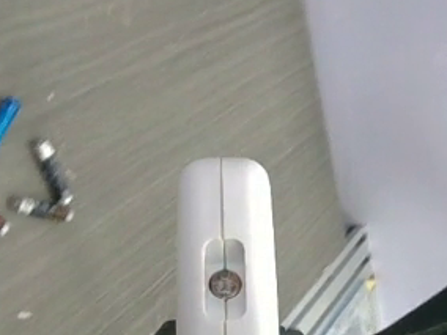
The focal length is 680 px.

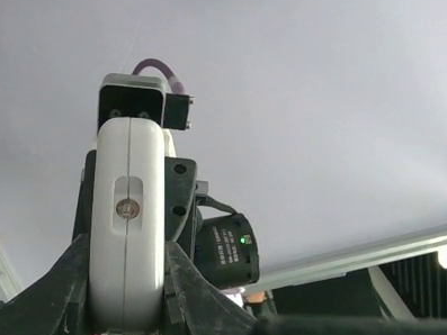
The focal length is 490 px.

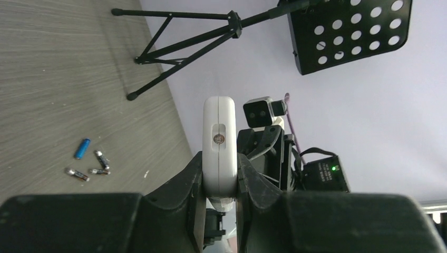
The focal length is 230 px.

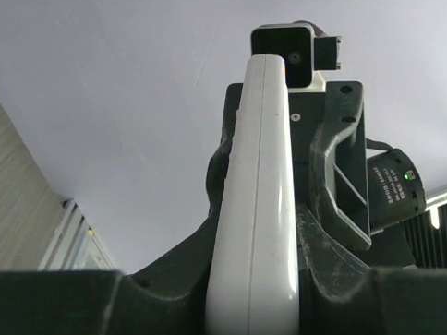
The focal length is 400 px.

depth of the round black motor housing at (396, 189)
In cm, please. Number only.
29.0
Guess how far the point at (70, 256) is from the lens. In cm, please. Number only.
73.1
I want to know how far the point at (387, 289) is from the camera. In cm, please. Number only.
3.3
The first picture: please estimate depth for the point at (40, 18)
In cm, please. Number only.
44.0
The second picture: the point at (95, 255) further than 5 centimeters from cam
yes
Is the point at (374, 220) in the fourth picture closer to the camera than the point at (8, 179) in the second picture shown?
yes
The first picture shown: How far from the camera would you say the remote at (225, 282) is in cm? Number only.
11.4
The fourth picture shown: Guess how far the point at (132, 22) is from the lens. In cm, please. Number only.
69.0
